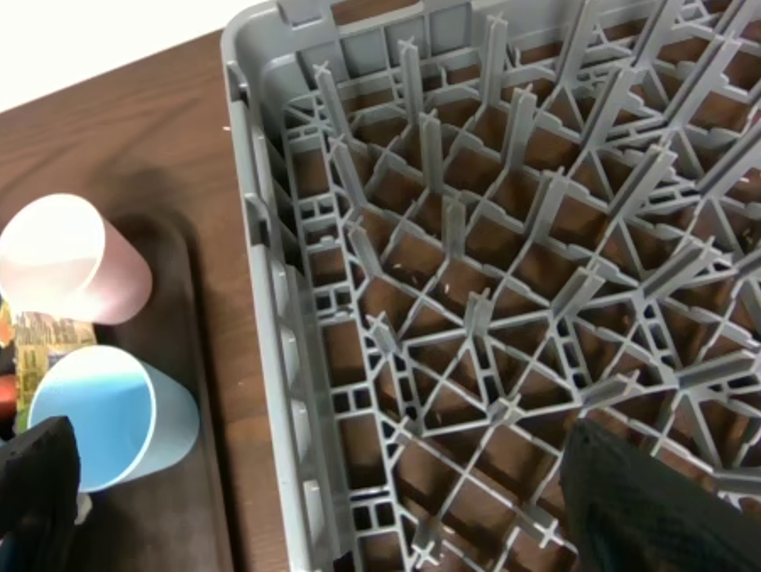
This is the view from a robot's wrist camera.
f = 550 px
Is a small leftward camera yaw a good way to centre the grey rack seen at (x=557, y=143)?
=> No
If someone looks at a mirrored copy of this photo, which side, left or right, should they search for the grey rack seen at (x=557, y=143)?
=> Left
